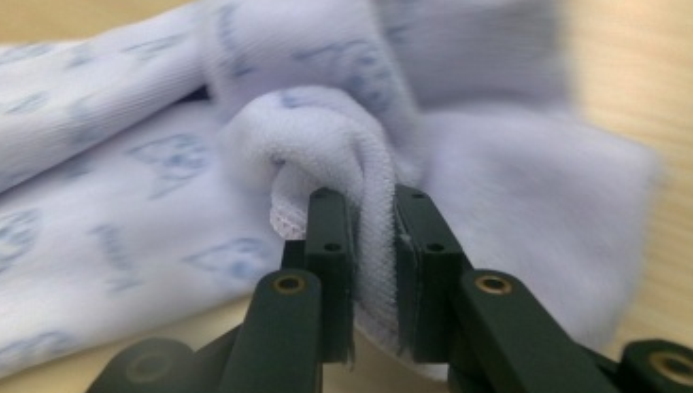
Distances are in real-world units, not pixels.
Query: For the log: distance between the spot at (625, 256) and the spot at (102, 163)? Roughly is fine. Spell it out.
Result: sixteen centimetres
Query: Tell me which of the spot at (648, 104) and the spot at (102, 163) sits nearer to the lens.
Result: the spot at (102, 163)
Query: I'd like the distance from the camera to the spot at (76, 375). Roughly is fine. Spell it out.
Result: ten centimetres
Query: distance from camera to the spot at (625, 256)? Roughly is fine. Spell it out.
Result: eleven centimetres
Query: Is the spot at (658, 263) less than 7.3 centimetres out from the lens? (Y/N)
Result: N
